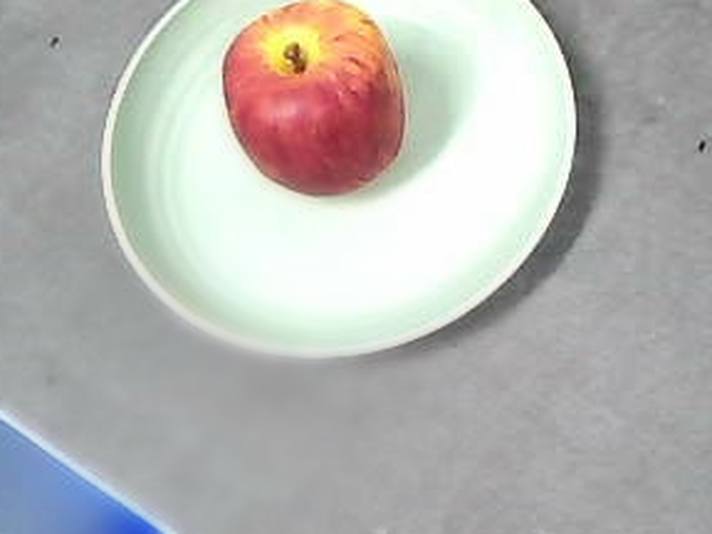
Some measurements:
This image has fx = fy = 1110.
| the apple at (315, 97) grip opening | 0.066m. |
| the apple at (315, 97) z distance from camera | 0.417m. |
